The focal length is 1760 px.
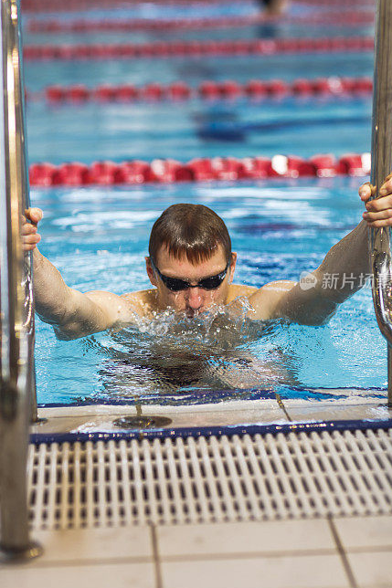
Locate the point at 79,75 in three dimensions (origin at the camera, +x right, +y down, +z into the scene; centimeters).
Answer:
(-142, -266, 2136)

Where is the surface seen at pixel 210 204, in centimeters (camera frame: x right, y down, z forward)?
(9, -57, 1107)

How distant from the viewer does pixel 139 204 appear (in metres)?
11.0

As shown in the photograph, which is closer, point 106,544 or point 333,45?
point 106,544

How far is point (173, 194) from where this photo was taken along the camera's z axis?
1141cm

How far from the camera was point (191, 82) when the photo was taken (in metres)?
20.2

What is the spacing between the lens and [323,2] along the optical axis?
3339 centimetres

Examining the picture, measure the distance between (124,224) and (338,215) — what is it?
4.26 feet

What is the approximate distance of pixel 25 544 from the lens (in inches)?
131

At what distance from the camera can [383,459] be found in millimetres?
4037

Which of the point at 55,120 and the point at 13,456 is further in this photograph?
the point at 55,120

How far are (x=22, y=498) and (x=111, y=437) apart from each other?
0.95 meters

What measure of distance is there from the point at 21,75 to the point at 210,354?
2307 mm

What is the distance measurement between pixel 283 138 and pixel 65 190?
379 cm

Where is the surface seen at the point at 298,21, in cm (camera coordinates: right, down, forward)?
(172, -458, 2945)

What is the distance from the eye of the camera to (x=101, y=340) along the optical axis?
6369 mm

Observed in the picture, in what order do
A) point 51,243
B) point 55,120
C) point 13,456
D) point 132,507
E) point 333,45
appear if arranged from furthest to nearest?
point 333,45
point 55,120
point 51,243
point 132,507
point 13,456

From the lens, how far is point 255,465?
3.97 metres

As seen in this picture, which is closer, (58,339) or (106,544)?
(106,544)

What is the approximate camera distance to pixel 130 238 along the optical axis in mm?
9983

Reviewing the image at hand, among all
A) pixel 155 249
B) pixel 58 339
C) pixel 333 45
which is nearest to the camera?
pixel 155 249

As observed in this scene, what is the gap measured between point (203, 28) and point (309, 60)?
5.92 metres

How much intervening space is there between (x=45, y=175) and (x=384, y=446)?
314 inches
